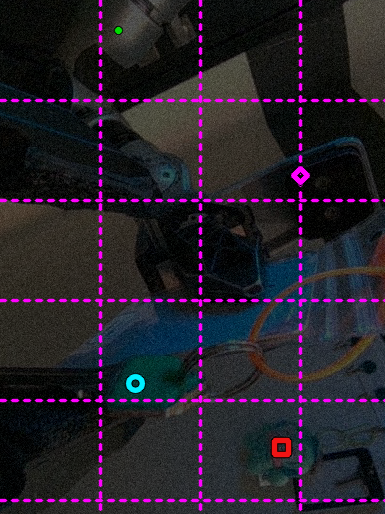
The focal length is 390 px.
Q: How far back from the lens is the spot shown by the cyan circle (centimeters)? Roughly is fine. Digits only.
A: 8
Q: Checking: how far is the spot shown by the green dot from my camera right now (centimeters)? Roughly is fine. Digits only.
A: 32
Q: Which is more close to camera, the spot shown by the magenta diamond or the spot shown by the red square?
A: spot shown by the magenta diamond
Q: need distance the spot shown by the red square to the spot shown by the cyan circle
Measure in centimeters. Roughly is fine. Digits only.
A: 47
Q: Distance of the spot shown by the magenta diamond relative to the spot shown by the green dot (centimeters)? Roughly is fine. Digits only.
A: 21
